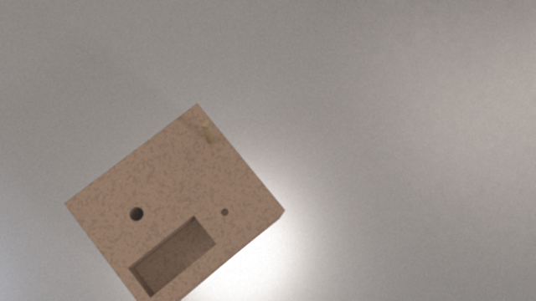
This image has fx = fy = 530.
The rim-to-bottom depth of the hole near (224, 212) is 0.6 cm.
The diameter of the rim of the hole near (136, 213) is 0.8 cm.
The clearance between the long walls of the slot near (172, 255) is 2.0 cm.
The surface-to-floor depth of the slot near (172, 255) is 1.9 cm.
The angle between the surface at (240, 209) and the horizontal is 0°.
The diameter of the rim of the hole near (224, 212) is 0.4 cm.
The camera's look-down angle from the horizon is 78°.
